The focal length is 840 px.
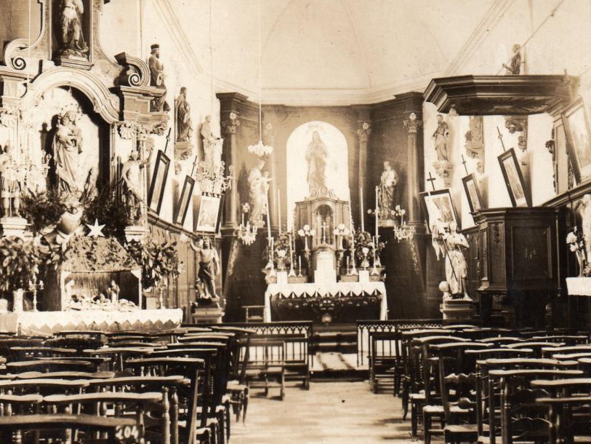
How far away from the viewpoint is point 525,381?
5239mm

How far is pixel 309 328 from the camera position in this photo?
12.4 metres

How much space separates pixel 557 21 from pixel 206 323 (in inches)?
300

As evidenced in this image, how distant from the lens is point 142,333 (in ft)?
31.6

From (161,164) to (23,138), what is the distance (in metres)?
3.17

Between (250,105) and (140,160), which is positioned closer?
(140,160)

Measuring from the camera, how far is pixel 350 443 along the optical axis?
7910 mm

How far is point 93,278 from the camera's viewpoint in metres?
12.9

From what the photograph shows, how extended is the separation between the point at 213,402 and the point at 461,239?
412 inches

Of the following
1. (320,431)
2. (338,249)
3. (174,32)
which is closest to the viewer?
(320,431)

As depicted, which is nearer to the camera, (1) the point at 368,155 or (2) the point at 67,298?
(2) the point at 67,298

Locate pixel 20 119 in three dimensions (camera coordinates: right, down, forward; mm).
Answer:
(-4088, -1522, 12595)

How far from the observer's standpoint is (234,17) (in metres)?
19.7

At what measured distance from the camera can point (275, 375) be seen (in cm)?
1201

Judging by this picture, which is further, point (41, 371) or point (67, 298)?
point (67, 298)

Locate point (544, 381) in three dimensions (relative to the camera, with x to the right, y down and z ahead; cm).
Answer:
(135, 87, 459)

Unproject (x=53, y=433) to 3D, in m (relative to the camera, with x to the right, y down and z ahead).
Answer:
(-1.60, 1.39, 5.66)

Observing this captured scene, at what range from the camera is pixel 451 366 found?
24.3 ft

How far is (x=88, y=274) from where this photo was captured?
12.8m

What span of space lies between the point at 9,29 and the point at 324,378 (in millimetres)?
7262

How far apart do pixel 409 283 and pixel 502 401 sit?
646 inches

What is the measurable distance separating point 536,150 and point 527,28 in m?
2.14

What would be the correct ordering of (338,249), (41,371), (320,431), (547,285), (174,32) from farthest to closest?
(338,249) → (174,32) → (547,285) → (320,431) → (41,371)
